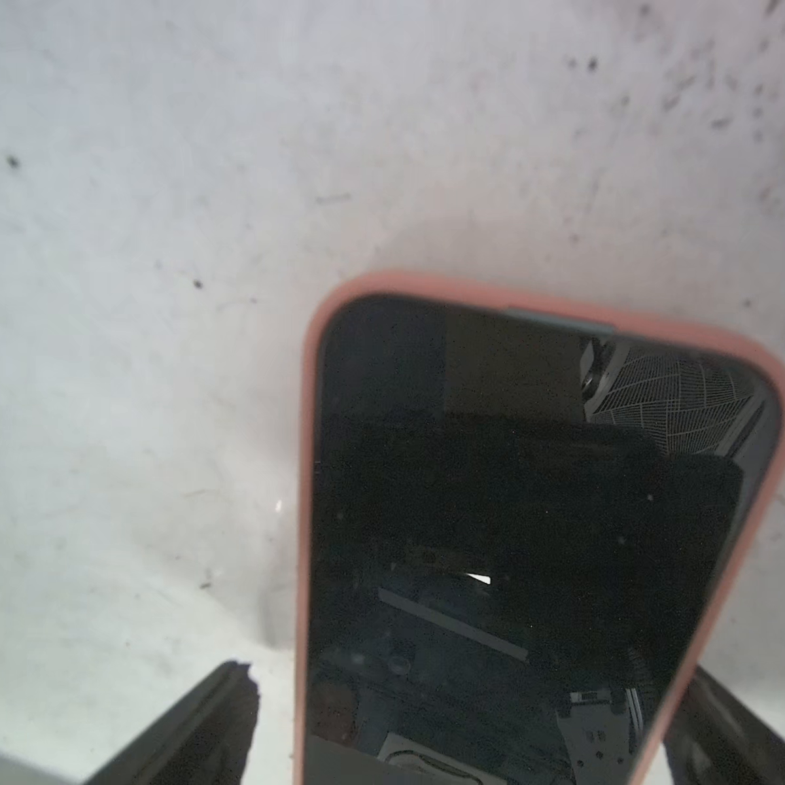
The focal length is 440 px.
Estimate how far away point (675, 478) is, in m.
0.073
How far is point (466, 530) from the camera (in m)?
0.080
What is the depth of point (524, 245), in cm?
6.5
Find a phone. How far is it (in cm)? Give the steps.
Position in the image: (517, 511)
Opposite edges: (298, 526), (754, 536)
Size in pixels = √((754 - 298)² + (536 - 526)²) = 456 px
Real size ≈ 8.2 cm
Distance = focal length · real size / size in pixels = 440 · 8.2 / 456 = 7.9 cm
